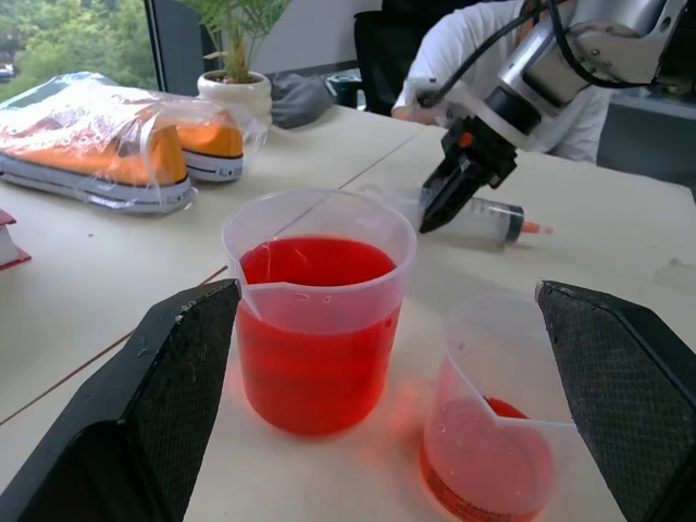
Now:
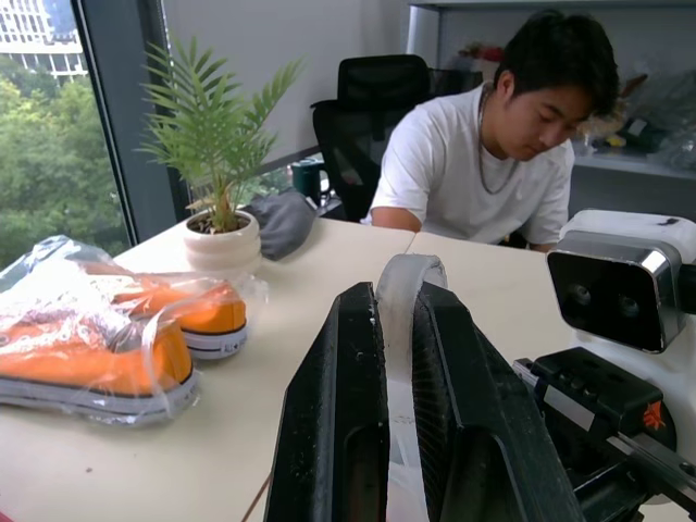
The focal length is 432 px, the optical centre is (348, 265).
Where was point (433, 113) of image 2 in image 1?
[470, 17]
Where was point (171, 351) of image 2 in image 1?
[167, 150]
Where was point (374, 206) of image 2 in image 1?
[396, 106]
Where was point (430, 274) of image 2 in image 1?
moved
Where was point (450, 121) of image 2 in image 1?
[487, 26]
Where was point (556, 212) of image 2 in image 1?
[585, 141]
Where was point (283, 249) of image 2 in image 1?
[294, 119]
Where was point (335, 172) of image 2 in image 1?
[370, 88]
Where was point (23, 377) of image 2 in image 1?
[44, 163]
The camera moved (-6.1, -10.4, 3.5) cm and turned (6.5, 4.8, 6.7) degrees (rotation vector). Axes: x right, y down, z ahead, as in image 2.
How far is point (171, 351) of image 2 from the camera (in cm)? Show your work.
Same point in image 1: (167, 150)
Lens distortion: small
Without the rotation = (167, 150) rotated by (-6.5, -4.8, -6.7) degrees = (117, 222)
Parallax in y = 222 − 351 = -129 px
Pixels from centre = 222 − 265 = -43 px
Depth = (focal length × move down − pixels from centre × move ahead) ÷ parallax = (432 × (-10.4) − (-43) × 3.5) ÷ (-129) = (-4492.8 − (-150.5)) ÷ (-129) = -4342.3 ÷ (-129) = 33.7 cm
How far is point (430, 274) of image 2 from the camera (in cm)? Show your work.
Same point in image 1: it moved, so can't triangulate
Depth ≈ 9.5 cm
